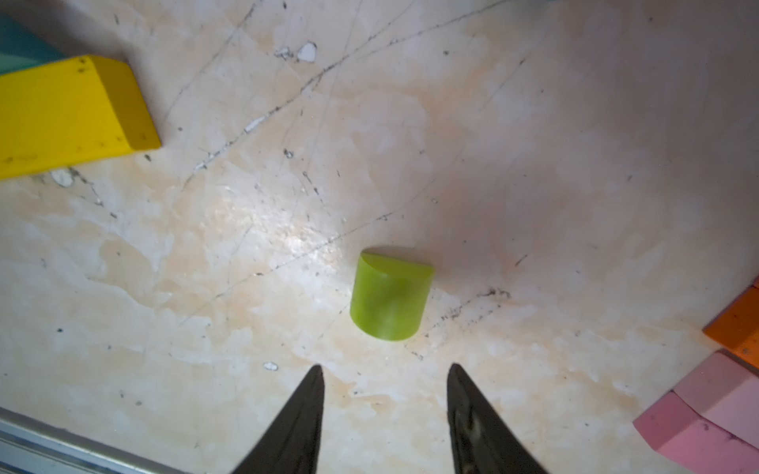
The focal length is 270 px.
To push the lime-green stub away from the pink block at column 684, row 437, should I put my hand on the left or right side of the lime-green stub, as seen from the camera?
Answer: right
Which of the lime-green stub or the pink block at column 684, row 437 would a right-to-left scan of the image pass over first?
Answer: the pink block
